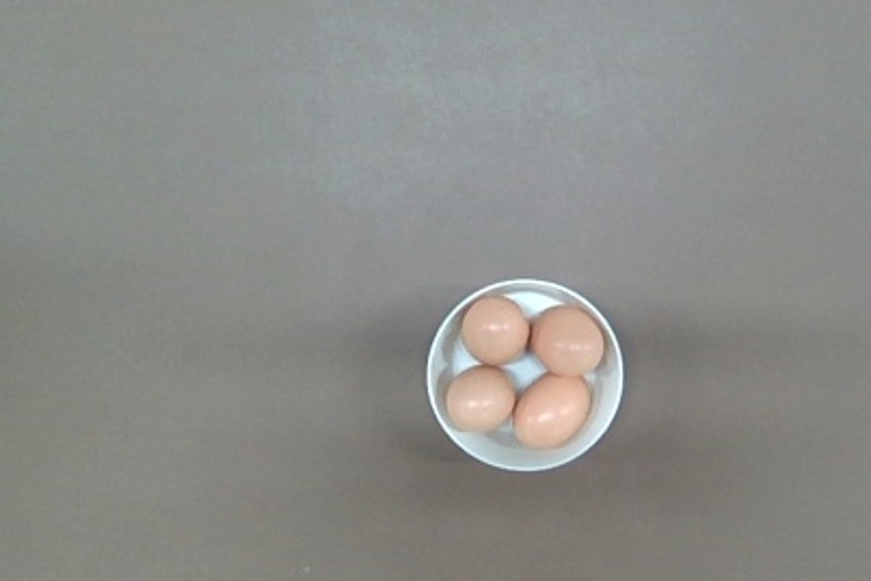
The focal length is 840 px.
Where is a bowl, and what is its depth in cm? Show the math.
Position in the image: (493, 448)
Edge pixels: (426, 375), (623, 375)
Apparent size = 623 - 426 = 197 px
Physical size ~ 12.2 cm
Depth = focal length * physical size / apparent size = 840 * 12.2 / 197 = 52.0 cm
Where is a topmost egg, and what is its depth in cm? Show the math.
Position in the image: (493, 329)
Edge pixels: (461, 330), (528, 330)
Apparent size = 528 - 461 = 67 px
Physical size ~ 4.1 cm
Depth = focal length * physical size / apparent size = 840 * 4.1 / 67 = 51.4 cm
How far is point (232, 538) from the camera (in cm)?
58.0
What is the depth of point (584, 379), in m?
0.526
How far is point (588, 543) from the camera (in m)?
0.578
